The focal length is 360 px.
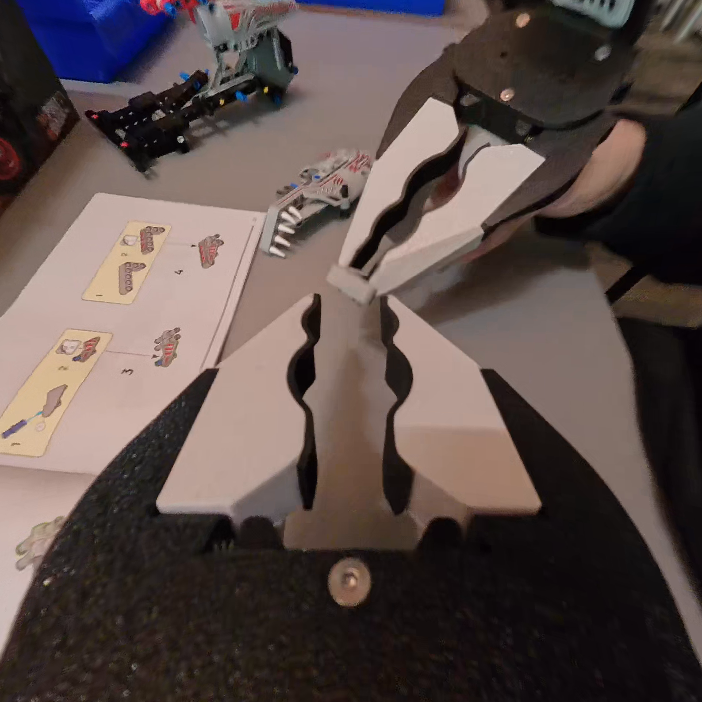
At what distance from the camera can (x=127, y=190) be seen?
0.873 feet

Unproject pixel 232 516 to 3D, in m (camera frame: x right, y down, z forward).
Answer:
(-0.021, 0.029, 0.064)

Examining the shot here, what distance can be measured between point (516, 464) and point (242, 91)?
360mm

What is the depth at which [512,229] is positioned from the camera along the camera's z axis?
21.1cm

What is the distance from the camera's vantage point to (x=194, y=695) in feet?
0.138

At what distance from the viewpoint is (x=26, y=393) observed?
18.1 centimetres

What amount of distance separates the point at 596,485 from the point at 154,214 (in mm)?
294

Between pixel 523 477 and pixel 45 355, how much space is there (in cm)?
23.5

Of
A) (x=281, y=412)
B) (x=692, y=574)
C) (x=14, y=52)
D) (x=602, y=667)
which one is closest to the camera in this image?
(x=602, y=667)

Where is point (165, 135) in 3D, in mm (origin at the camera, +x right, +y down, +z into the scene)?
(-148, -173, 277)

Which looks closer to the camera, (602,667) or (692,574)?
(602,667)

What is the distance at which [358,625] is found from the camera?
0.047 meters

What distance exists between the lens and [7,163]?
0.244 m

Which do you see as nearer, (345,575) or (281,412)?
(345,575)

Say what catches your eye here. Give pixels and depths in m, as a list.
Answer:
- open instruction booklet (89,326): 0.206 m
- beam (351,285): 0.149 m

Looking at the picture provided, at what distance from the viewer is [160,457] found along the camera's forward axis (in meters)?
0.073

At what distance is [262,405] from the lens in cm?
8.5

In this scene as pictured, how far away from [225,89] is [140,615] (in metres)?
0.367
